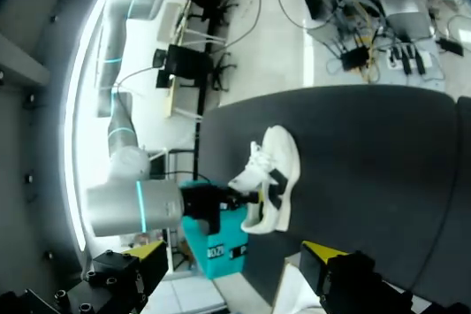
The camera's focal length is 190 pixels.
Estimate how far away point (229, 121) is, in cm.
79.4
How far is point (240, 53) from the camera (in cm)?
210.3
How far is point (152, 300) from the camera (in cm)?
243.3
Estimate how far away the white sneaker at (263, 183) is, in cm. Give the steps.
Actual size ≈ 28.0 cm
Endpoints: (252, 233), (276, 126)
Size in the image = √((276 − 252)² + (233 − 126)²) = 110 px
Distance = focal length × actual size / size in the image = 190 × 28.0 / 110 = 48.4 cm
